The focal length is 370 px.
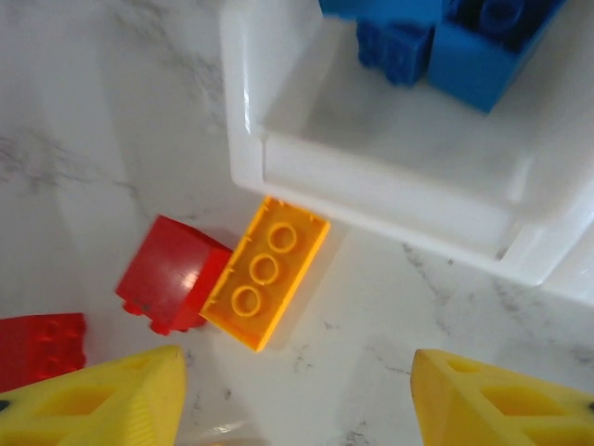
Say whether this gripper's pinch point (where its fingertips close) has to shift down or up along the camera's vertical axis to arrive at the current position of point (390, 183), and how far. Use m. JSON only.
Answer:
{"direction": "up", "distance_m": 0.050}

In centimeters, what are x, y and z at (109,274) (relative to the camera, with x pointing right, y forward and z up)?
(-9.9, 19.1, -2.6)

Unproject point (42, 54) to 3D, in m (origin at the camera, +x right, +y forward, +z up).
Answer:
(-0.164, 0.232, 0.110)

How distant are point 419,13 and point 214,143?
0.369 feet

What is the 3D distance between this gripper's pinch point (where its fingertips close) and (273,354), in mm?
76

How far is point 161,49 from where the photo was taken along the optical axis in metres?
0.212

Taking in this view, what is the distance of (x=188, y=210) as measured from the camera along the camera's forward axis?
0.188 m

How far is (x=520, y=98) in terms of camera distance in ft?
0.520

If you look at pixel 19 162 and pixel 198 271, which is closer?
pixel 198 271

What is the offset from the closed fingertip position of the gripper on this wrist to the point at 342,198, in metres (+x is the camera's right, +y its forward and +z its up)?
(0.016, 0.042, 0.046)

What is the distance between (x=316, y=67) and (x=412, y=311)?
4.79 inches

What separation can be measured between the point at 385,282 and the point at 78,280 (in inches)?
6.31

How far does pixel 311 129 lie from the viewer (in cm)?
17.8

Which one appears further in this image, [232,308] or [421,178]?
[232,308]

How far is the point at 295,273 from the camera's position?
158mm

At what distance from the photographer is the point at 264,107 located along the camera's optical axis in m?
0.138

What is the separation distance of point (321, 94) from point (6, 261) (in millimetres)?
201

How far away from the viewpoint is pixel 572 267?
109 millimetres

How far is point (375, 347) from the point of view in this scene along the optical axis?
0.156 metres

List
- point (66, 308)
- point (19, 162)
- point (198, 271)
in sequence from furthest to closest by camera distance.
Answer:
point (19, 162) → point (66, 308) → point (198, 271)

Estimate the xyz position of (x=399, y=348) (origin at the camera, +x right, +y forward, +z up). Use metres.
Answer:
(0.043, 0.154, -0.052)

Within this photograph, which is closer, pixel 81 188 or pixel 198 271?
pixel 198 271

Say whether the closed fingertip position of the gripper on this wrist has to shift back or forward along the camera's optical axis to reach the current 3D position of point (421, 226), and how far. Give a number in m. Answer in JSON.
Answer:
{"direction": "forward", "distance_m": 0.034}

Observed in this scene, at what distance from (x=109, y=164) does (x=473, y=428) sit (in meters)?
0.209

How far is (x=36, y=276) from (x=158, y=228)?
0.333ft

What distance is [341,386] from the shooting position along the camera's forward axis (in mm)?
156

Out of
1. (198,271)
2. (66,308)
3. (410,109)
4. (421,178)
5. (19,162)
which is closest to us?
(421,178)
